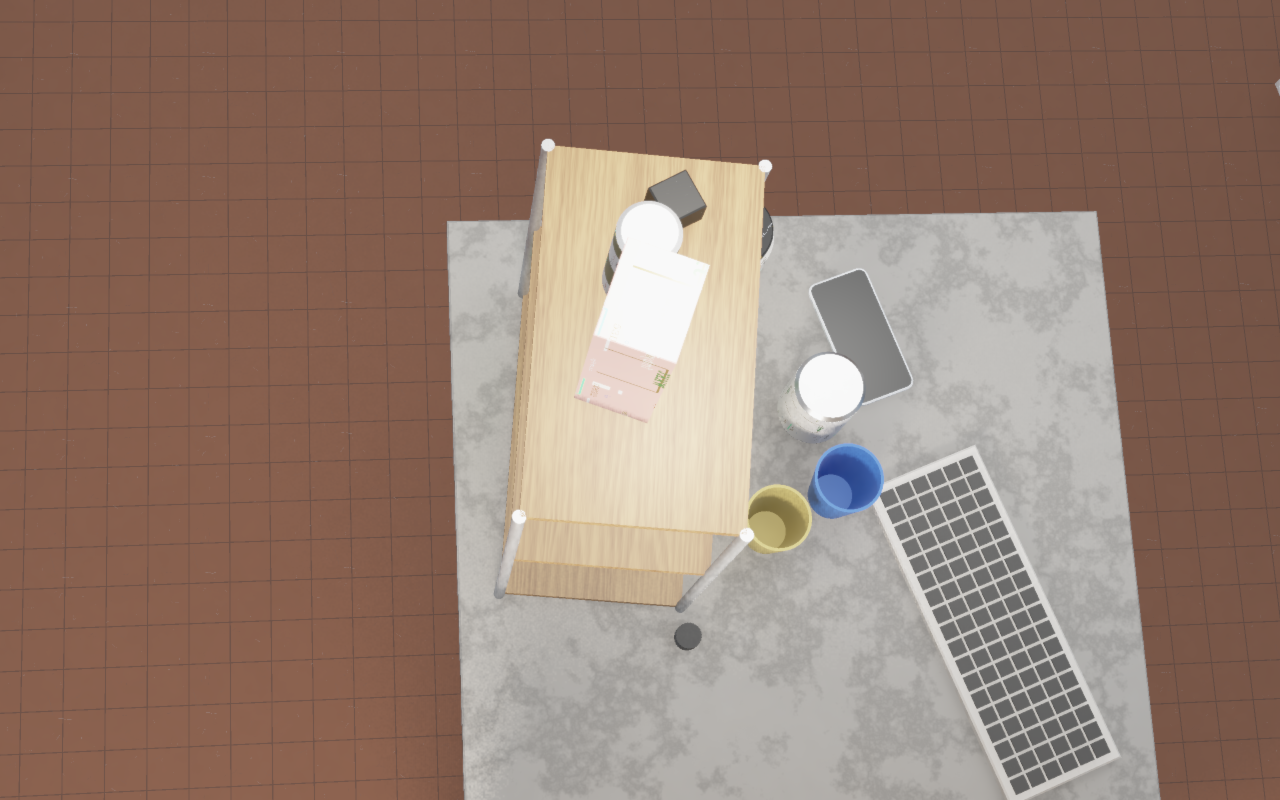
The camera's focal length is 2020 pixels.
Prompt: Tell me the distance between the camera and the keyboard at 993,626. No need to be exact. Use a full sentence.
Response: The keyboard at 993,626 has a depth from the camera of 2.1 metres.

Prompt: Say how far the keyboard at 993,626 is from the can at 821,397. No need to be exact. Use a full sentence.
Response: From the keyboard at 993,626 to the can at 821,397 it is 0.3 metres.

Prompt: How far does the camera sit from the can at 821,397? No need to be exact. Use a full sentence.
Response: In camera coordinates, the can at 821,397 has a depth of 2.0 metres.

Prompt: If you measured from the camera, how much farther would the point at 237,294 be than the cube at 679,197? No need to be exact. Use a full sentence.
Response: The depth offset of the point at 237,294 relative to the cube at 679,197 is 1.3 metres.

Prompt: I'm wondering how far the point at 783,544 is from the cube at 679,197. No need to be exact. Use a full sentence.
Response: The point at 783,544 lies at a distance from the cube at 679,197 of about 0.5 metres.

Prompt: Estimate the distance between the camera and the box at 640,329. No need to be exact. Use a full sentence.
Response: Relative to the camera, the box at 640,329 sits at a depth of 1.5 metres.

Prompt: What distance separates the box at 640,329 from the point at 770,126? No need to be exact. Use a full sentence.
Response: The point at 770,126 lies at a distance from the box at 640,329 of about 1.8 metres.

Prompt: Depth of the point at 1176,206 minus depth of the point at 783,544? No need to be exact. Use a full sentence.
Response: How much farther the point at 1176,206 is than the point at 783,544 from the camera: 1.1 metres.

